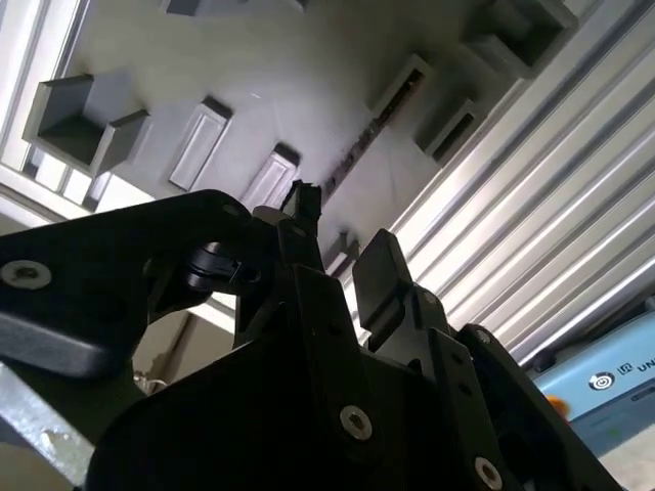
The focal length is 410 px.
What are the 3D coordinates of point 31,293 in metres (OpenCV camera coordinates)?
(-0.046, 0.007, 0.062)

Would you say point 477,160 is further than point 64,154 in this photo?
Yes

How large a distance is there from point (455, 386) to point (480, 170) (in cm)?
19.9

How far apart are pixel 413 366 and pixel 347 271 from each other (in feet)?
0.538

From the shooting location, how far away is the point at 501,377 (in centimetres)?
9.9

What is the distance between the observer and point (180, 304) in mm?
93

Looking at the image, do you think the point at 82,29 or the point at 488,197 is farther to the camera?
the point at 488,197

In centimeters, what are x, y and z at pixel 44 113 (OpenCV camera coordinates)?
(-14.0, -6.5, 19.8)

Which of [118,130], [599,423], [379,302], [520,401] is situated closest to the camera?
[520,401]

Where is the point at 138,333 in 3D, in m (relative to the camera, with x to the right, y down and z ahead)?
(-0.031, 0.015, 0.066)

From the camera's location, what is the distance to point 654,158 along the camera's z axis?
9.67 inches

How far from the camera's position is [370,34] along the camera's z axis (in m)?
0.211

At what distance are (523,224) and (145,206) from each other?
24.6 centimetres

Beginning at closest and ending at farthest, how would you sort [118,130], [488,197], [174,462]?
[174,462] < [118,130] < [488,197]

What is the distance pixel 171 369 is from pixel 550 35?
473 millimetres

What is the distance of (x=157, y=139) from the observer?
0.781 feet

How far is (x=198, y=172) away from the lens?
0.242 metres

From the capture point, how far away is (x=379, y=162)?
243 mm

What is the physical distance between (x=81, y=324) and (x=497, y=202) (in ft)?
0.826

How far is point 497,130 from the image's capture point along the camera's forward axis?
0.786 ft

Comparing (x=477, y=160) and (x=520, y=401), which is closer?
(x=520, y=401)

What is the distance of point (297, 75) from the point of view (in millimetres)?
221
